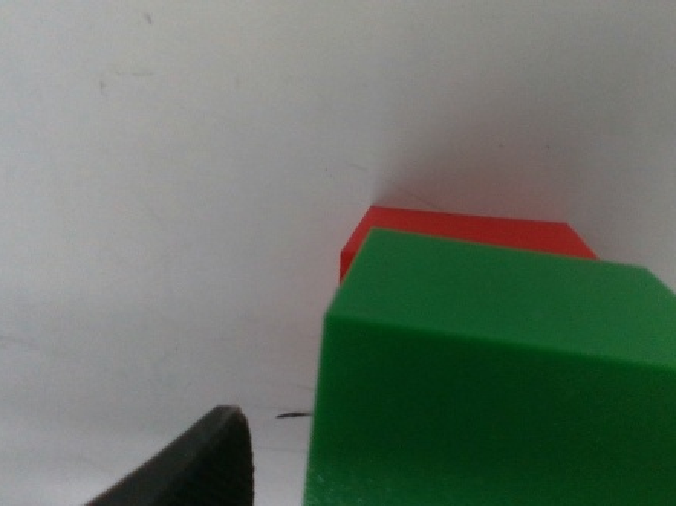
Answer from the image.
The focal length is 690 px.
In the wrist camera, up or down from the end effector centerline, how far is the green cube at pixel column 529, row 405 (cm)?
up by 3.4 cm

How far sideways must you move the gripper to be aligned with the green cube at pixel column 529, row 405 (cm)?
right by 0.7 cm

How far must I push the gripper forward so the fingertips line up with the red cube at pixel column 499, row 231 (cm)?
roughly 5.0 cm

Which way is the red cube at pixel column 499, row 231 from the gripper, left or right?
right

